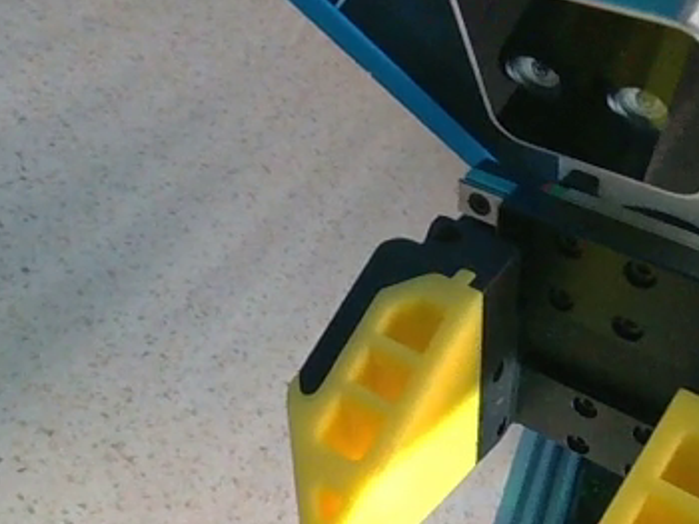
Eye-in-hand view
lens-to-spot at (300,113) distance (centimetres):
61.1
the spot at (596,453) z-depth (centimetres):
18.3
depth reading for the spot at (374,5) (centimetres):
74.9
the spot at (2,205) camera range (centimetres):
41.5
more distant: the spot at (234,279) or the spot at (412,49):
spot at (412,49)
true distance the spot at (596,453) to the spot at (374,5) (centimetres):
63.4
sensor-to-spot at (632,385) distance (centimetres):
16.5
